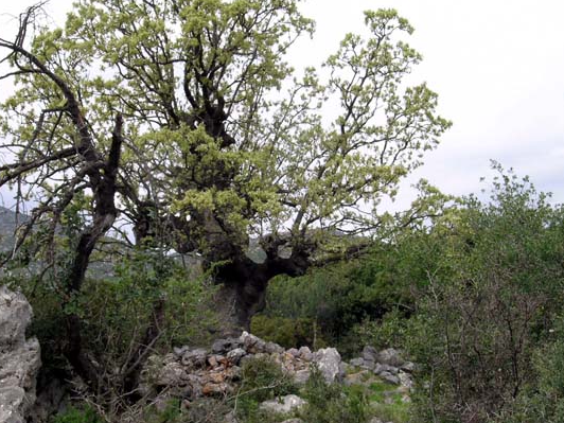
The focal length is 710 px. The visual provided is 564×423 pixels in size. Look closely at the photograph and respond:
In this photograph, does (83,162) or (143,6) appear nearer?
(83,162)

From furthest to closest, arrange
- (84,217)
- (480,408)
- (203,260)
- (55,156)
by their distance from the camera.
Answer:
(203,260) > (84,217) > (55,156) > (480,408)

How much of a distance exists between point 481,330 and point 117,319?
5696mm

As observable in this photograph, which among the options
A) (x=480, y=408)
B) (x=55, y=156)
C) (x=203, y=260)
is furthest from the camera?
(x=203, y=260)

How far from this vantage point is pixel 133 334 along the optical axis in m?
10.7

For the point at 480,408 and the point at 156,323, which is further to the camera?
the point at 156,323

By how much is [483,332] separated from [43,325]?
6.95 metres

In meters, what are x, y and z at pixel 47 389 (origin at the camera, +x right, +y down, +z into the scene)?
(-3.76, 2.85, 11.20)

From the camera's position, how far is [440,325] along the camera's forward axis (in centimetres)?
782

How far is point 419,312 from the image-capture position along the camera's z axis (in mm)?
8533

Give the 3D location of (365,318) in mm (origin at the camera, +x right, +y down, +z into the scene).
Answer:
(2410, 3109, 20677)

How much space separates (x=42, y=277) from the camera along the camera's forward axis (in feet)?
36.5

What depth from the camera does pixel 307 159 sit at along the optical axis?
59.3 ft

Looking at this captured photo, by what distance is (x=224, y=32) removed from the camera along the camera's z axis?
17.8 metres

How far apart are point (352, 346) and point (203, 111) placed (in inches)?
304

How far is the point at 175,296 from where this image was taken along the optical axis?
10.9m

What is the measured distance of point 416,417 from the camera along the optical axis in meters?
7.77

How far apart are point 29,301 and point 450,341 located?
6747 millimetres

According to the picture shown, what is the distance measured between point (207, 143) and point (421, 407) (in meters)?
9.91

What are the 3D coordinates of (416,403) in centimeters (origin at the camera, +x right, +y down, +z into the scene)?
(149, 213, 791)

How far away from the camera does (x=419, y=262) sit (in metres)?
12.8

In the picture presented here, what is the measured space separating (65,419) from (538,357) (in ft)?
23.6

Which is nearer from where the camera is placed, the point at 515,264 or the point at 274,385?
the point at 515,264
